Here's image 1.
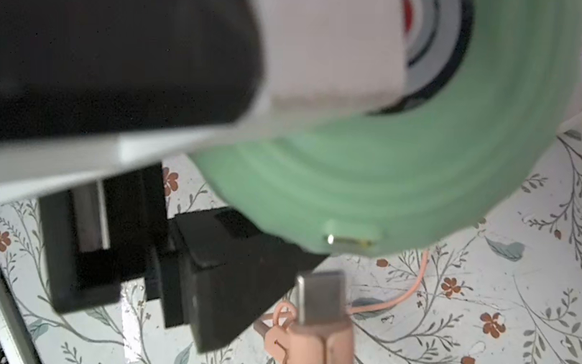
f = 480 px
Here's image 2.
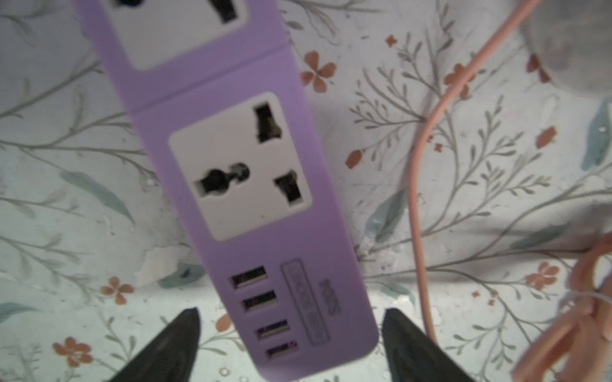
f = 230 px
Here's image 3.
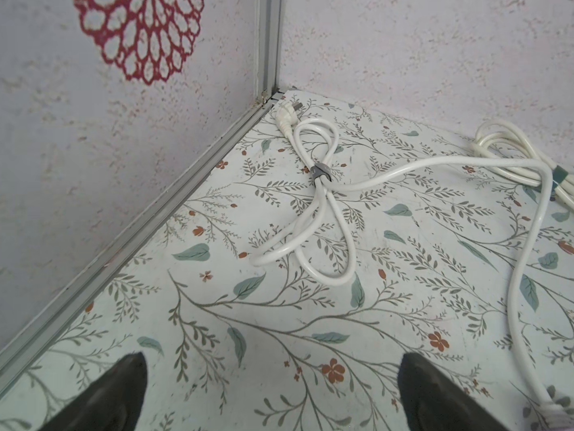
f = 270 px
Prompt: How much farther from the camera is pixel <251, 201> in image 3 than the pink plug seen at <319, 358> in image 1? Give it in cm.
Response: 21.0 cm

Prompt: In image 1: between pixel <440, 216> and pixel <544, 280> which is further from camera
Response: pixel <544, 280>

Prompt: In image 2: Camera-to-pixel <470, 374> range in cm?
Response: around 12.4 cm

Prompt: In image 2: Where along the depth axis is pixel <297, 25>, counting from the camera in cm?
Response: around 8.2 cm

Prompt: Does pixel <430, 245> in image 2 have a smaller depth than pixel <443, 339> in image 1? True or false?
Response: true

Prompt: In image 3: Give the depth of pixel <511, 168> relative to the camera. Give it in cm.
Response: around 33.2 cm

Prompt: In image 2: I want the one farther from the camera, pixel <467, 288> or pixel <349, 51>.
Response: pixel <467, 288>

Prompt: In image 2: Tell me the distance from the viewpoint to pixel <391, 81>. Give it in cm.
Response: around 8.8 cm

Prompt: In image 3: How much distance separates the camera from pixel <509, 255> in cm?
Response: around 26.9 cm

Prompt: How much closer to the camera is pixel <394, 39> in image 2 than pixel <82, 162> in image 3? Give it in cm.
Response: 16.6 cm

